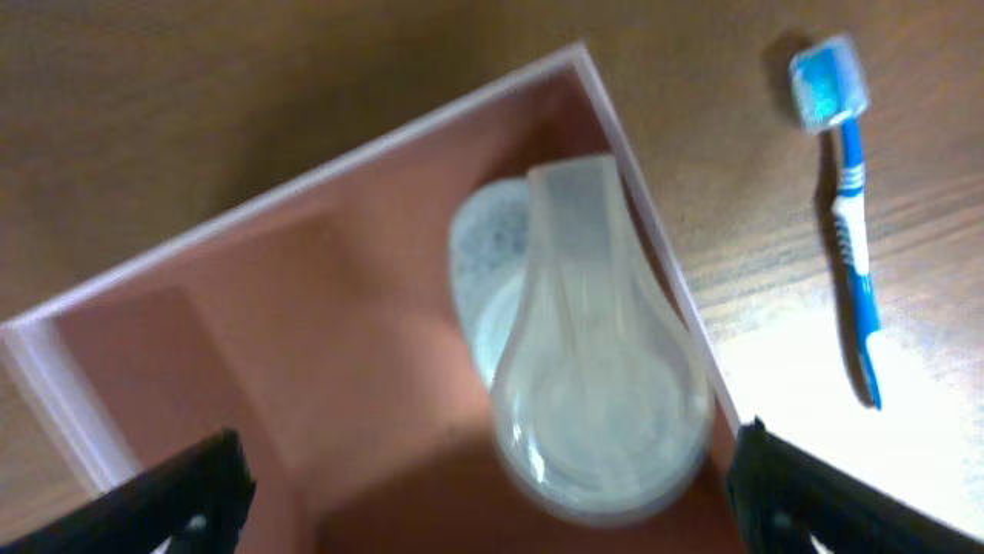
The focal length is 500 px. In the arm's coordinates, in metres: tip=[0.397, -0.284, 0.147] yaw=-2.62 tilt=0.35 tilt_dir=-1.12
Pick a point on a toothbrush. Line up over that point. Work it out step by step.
Toothbrush: pixel (824, 66)
Spot straight below the gripper: (485, 315)
Offset right in the picture ~ 0.153 m
Offset up in the picture ~ 0.117 m
Picture right, in the arm's axes = (cos(yaw), sin(yaw)) = (cos(-2.62), sin(-2.62)) = (-0.867, -0.498)
Picture up, in the arm's axes = (-sin(yaw), cos(yaw)) = (0.498, -0.867)
Move = offset right * picture right + offset up * picture up = 0.153 * (-0.867, -0.498) + 0.117 * (0.498, -0.867) = (-0.074, -0.178) m
Goal = tip + move = (0.397, -0.284) + (-0.074, -0.178) = (0.323, -0.462) m
Length of the move = sqrt((-0.074)**2 + (-0.178)**2) = 0.193 m
Lined up before the move (within 0.02 m)? 0.193 >= 0.02, so no
